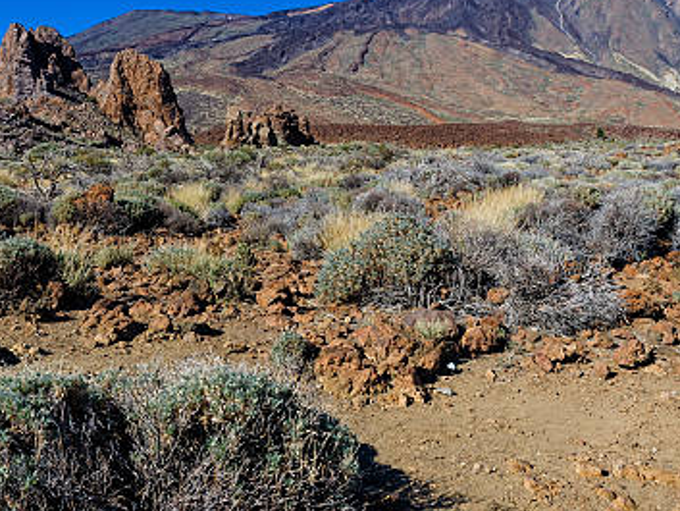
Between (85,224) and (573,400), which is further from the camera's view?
(85,224)

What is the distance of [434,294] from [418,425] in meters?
1.94

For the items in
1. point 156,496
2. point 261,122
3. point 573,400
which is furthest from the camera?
point 261,122

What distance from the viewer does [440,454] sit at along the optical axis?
3.62 m

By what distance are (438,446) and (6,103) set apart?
3114cm

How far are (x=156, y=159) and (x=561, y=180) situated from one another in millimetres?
12124

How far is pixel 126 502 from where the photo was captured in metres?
2.20

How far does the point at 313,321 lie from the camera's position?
18.1 feet

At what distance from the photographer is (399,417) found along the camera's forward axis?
4.03 metres

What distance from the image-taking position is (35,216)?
848 cm

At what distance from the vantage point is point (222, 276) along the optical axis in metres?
6.23

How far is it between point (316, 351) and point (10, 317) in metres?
2.74

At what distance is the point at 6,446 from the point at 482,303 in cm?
430

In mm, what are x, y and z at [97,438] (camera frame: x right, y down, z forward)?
(-923, 691, 2321)

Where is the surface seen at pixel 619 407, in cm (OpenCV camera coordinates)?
(177, 96, 418)

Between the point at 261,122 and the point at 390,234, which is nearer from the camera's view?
the point at 390,234

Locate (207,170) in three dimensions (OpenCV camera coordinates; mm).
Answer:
(-3518, -2240, 15842)

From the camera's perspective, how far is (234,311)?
5727 millimetres

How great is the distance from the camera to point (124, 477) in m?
2.27

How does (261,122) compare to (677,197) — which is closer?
(677,197)

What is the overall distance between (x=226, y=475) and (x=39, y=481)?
64cm

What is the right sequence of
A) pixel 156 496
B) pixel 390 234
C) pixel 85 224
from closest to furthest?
pixel 156 496 < pixel 390 234 < pixel 85 224

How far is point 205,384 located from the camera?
2566 millimetres
